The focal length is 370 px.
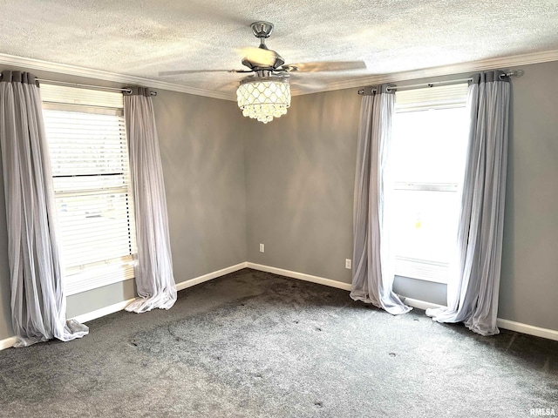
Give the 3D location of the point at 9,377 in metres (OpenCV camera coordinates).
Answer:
(-1.96, 1.22, 2.70)

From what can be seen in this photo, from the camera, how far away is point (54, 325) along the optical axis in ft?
10.5

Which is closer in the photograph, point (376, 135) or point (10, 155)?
point (10, 155)

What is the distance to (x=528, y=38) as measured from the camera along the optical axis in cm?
259

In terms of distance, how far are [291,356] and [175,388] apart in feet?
2.98

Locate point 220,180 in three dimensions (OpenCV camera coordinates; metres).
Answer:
(-0.77, -0.37, 4.88)

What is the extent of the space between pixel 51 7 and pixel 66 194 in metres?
1.92

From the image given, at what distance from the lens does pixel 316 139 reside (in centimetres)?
446

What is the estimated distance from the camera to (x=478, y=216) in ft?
10.7

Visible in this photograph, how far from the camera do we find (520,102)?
3.16m

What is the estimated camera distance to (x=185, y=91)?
169 inches

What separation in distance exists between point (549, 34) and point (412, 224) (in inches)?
79.9

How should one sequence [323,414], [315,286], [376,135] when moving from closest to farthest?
[323,414] < [376,135] < [315,286]

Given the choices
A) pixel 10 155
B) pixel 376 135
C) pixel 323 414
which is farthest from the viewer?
pixel 376 135

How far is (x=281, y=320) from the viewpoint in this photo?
3.63 m

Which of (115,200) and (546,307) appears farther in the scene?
(115,200)

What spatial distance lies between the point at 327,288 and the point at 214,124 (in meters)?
2.48

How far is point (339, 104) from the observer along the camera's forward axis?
421cm

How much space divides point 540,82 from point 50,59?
4050mm

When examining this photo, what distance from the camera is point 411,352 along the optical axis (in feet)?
9.91

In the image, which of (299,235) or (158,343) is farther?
(299,235)

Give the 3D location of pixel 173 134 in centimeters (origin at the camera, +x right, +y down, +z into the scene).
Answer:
(-120, -85, 427)

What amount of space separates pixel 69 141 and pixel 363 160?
113 inches
